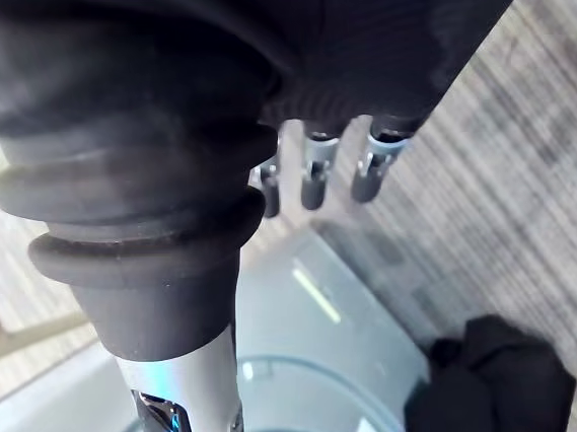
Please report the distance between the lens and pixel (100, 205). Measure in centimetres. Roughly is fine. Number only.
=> 5
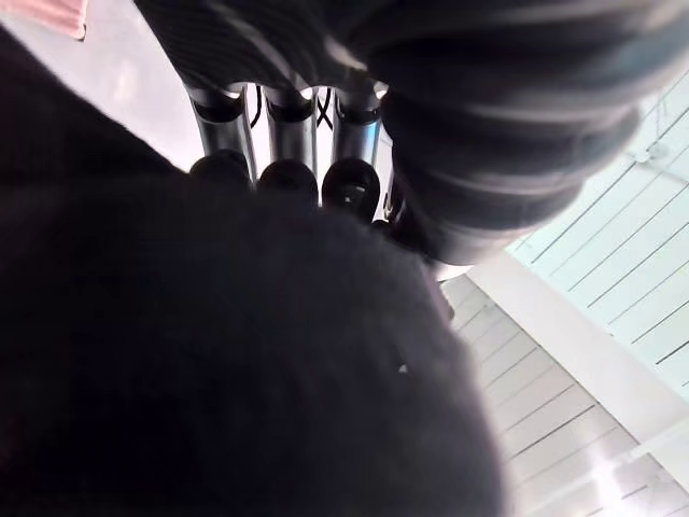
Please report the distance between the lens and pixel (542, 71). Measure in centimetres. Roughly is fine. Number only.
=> 4
